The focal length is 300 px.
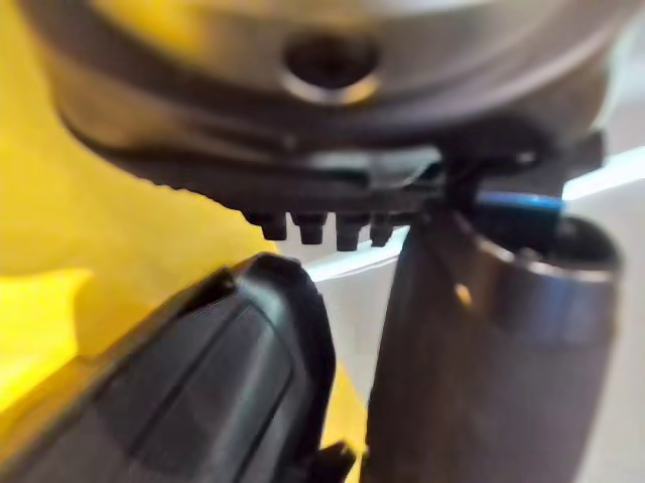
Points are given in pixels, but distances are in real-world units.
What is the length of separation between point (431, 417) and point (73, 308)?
0.510 feet

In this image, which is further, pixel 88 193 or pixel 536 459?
pixel 88 193

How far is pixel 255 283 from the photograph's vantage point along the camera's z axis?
0.13 metres

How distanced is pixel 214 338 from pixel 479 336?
0.08m

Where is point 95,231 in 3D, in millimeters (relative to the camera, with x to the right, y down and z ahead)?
(-123, -13, 155)

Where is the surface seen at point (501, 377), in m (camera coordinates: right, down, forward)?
(0.024, 0.018, 0.044)

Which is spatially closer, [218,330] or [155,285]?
[218,330]

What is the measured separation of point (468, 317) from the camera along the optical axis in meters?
0.04

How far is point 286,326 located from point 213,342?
37 mm

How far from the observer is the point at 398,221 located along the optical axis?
97 millimetres

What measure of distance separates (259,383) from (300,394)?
1.05 inches

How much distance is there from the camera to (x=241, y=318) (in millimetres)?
111

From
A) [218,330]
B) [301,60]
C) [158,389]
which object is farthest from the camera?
[218,330]

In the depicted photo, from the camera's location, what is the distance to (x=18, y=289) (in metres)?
0.12

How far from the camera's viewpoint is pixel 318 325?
0.15 m

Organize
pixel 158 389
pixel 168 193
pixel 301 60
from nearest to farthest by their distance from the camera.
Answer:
pixel 301 60 < pixel 158 389 < pixel 168 193

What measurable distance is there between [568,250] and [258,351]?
102 millimetres

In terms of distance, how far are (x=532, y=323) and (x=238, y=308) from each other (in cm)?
9.5

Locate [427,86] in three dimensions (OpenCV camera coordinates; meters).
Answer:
(0.012, -0.023, 0.040)

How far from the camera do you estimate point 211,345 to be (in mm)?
97

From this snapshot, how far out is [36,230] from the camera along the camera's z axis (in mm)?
130

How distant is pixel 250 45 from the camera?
3.9 cm

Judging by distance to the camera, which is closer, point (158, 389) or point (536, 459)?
point (536, 459)
